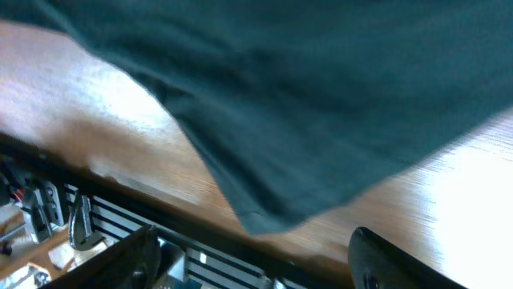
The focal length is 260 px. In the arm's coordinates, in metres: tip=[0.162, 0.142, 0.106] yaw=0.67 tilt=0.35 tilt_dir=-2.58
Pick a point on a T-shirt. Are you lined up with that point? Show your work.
T-shirt: pixel (316, 91)
Where the gripper would land: (306, 136)
Gap right in the image ≈ 0.004 m
Gap up in the image ≈ 0.033 m
Image right, in the arm's axes = (cos(yaw), sin(yaw)) = (cos(0.67), sin(0.67)) = (0.784, 0.621)
Image up, in the arm's axes = (-sin(yaw), cos(yaw)) = (-0.621, 0.784)
Move = gap right × image right + gap up × image up = 0.004 × (0.784, 0.621) + 0.033 × (-0.621, 0.784) = (-0.017, 0.028) m
Target = tip + move = (0.162, 0.142) + (-0.017, 0.028) = (0.145, 0.170) m
Length of the move = √((-0.017)² + 0.028²) = 0.033 m
Lined up (within 0.02 m)? 0.033 ≥ 0.02, so no
